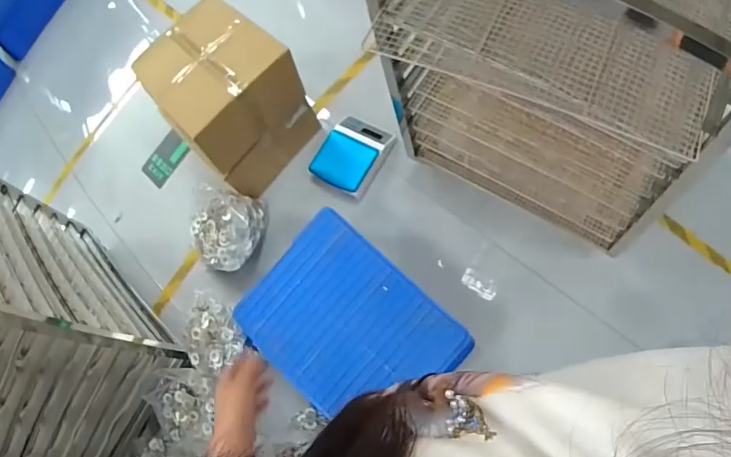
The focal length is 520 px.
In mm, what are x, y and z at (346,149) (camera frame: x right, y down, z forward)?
(-59, -224, 1487)

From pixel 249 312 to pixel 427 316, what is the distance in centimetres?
44.4

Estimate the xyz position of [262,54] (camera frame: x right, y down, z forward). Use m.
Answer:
(-0.273, -0.421, 1.214)

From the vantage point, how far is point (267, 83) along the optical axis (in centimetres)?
125.9

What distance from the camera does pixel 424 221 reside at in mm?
1426

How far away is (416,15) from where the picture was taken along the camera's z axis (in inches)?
32.45

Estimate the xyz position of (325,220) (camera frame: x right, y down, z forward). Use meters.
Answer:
(-0.098, -0.018, 1.261)

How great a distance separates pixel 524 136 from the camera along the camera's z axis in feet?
3.590

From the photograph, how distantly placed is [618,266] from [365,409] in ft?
3.661

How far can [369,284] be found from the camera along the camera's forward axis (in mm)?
1196

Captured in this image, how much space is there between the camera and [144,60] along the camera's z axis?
4.240ft

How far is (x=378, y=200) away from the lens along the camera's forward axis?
1468mm

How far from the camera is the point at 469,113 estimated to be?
3.822ft

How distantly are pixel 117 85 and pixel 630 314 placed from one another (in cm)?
266.8

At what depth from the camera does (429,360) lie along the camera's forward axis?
3.730 ft
